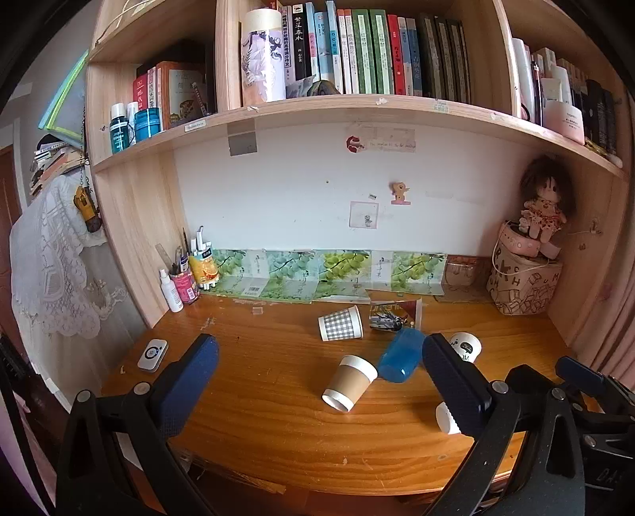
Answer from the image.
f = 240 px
How far is the wooden desk @ (x=258, y=429) from the spot at pixel (x=447, y=349)?
Answer: 14.8 inches
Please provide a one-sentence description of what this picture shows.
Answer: Several cups lie on a wooden desk beneath a shelf of books, with black robotic grippers visible in the foreground.
Find the distance between the blue plastic cup @ (x=401, y=355) and the camera.
Answer: 15.5 inches
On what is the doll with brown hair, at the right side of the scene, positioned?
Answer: The doll is sitting on top of a patterned box.
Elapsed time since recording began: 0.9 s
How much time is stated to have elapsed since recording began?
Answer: 0.9 s
Depth of the brown-sleeved paper cup @ (x=349, y=382) from the viewer?
Answer: 14.0 inches
